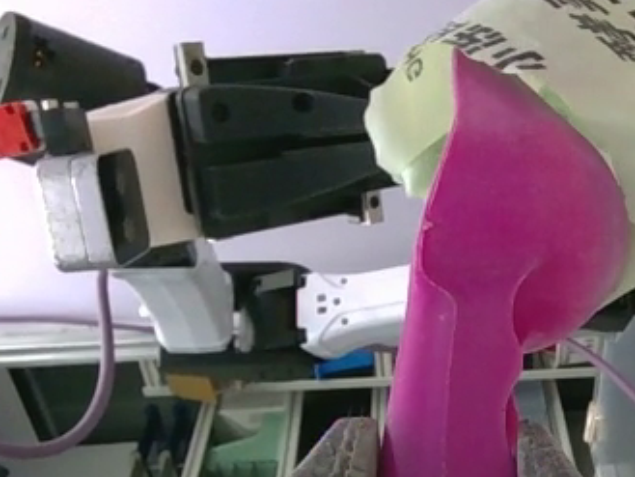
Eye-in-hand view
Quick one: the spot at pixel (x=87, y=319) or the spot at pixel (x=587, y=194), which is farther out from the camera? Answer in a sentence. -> That would be the spot at pixel (x=87, y=319).
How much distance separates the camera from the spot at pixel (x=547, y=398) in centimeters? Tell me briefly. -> Around 278.7 centimetres.
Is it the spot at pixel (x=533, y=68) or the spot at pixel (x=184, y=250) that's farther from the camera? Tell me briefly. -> Probably the spot at pixel (x=184, y=250).
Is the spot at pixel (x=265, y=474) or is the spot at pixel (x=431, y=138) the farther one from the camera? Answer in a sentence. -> The spot at pixel (x=265, y=474) lies farther out.
